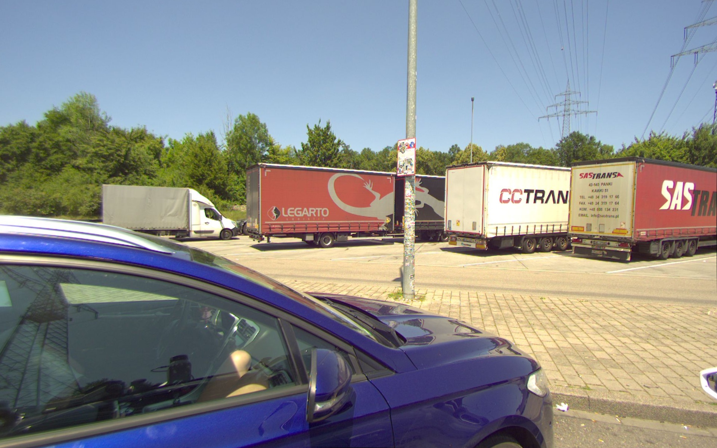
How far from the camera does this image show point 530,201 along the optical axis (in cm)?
1731

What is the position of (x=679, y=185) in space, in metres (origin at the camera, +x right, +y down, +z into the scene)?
(14.15, -1.76, 16.33)

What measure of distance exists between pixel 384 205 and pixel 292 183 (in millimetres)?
5528

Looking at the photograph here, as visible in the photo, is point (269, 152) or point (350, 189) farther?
point (269, 152)

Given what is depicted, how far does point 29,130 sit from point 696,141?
6781 cm

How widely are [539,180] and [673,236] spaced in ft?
19.8

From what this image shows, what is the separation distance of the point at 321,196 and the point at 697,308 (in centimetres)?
1517

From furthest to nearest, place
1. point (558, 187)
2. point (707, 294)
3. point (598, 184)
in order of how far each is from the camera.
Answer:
point (558, 187) > point (598, 184) > point (707, 294)

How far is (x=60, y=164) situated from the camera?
147ft

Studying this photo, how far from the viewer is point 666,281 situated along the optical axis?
9882mm

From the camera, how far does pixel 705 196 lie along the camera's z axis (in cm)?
1781

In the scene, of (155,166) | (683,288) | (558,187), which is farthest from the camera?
(155,166)

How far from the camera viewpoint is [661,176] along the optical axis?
15336mm

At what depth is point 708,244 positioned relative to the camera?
21.3 m

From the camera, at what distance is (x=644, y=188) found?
48.2 feet

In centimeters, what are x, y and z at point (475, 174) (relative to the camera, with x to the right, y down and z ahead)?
(501, -221, 1613)

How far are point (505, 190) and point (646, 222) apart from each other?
5.61 m

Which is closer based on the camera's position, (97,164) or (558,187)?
(558,187)

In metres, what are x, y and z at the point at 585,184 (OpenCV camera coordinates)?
(9.58, -1.73, 15.69)

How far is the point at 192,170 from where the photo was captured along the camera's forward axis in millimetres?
36543

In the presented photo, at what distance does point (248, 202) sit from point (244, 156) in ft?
79.1

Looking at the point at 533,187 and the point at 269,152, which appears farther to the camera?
the point at 269,152

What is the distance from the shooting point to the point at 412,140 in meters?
6.47
